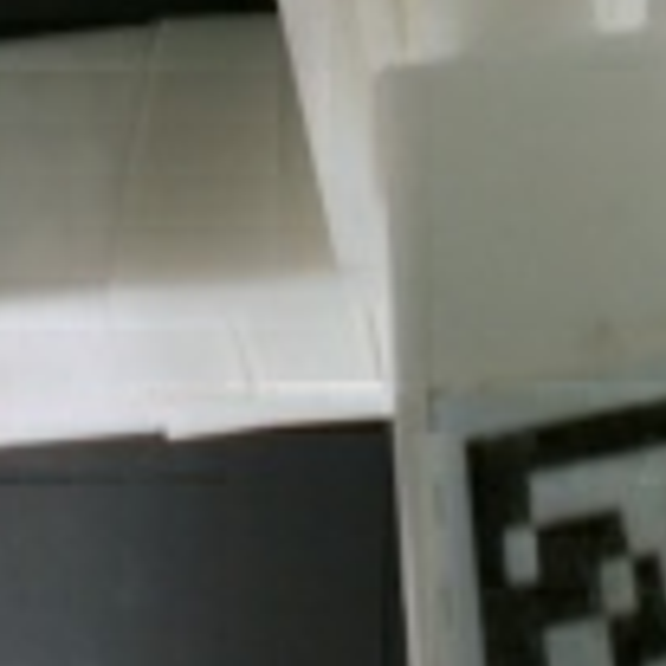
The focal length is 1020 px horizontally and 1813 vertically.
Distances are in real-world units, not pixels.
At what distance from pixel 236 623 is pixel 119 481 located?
0.04 meters

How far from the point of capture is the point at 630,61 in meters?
0.09

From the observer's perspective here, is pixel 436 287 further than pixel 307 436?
No

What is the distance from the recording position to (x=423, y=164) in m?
0.09

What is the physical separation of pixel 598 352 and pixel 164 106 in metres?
0.09

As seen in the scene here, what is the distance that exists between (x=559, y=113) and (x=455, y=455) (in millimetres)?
22

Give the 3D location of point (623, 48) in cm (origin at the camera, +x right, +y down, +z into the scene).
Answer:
(2.7, -1.5, 9.4)

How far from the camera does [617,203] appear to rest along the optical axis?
89mm

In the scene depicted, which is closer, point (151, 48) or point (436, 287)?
point (436, 287)

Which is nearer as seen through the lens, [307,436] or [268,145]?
[268,145]

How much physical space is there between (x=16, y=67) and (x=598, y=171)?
0.356 feet

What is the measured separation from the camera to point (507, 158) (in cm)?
9.2

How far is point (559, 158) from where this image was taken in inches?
3.60

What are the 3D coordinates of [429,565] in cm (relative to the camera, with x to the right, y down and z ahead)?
(0.8, 1.1, 8.3)

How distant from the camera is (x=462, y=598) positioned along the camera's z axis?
0.268 feet

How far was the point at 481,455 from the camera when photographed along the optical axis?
85 millimetres

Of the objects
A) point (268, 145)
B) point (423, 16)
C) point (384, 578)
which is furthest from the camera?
point (384, 578)

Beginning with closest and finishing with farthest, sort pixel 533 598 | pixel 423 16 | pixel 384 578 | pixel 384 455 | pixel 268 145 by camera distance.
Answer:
pixel 533 598
pixel 423 16
pixel 268 145
pixel 384 455
pixel 384 578

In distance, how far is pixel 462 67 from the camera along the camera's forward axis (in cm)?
9.5

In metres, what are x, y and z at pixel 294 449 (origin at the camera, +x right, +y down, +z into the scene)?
(-0.008, 0.014, 0.221)

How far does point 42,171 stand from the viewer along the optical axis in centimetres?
16.1

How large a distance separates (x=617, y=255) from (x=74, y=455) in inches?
6.53

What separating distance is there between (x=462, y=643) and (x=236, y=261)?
2.84 inches
